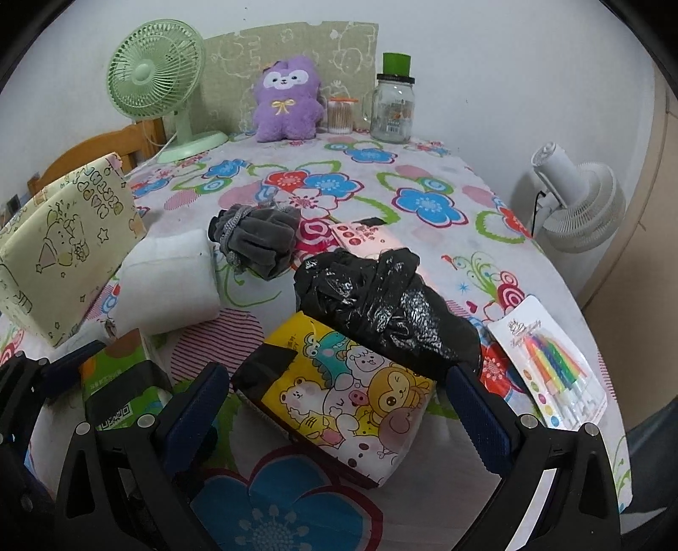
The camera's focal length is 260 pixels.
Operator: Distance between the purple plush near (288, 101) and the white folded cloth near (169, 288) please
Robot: Measured in 3D, the distance from the purple plush near (288, 101) to the white folded cloth near (169, 288) is 17.2 in.
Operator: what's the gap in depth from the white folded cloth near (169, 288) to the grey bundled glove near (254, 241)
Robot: From the camera, the grey bundled glove near (254, 241) is more distant than the white folded cloth near (169, 288) by 0.9 in.
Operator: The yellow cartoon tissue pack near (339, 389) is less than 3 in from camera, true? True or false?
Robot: False.
